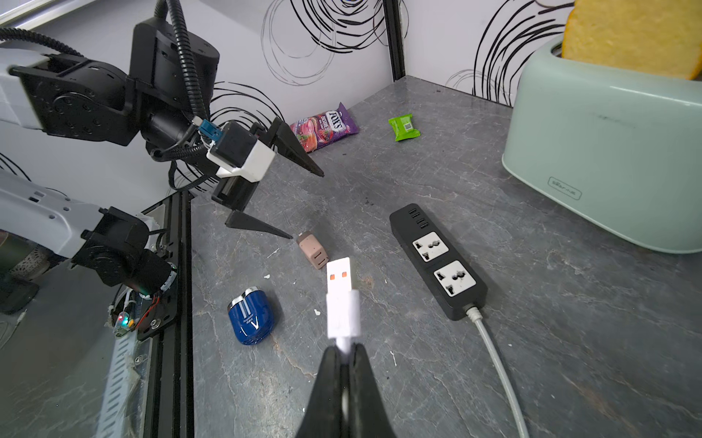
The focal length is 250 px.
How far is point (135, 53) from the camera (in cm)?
23.5
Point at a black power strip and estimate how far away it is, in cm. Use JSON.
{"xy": [457, 286], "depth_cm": 28.1}
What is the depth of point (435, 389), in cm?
25.3
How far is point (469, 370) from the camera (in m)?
0.26
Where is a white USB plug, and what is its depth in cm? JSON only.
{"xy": [342, 295], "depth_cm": 9.4}
